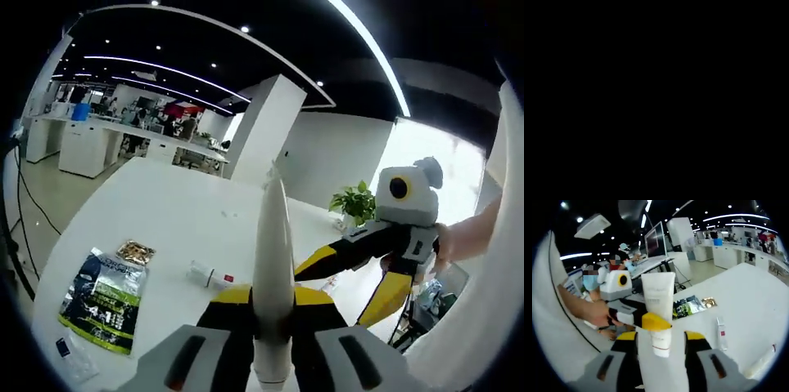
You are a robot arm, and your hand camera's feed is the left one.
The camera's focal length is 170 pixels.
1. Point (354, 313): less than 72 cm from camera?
yes
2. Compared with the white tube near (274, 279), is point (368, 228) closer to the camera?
no
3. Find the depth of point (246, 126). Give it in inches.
108.9 in
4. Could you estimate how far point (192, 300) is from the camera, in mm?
214 mm
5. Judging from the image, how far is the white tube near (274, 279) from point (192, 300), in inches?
8.1 in
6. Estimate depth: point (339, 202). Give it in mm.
1163 mm
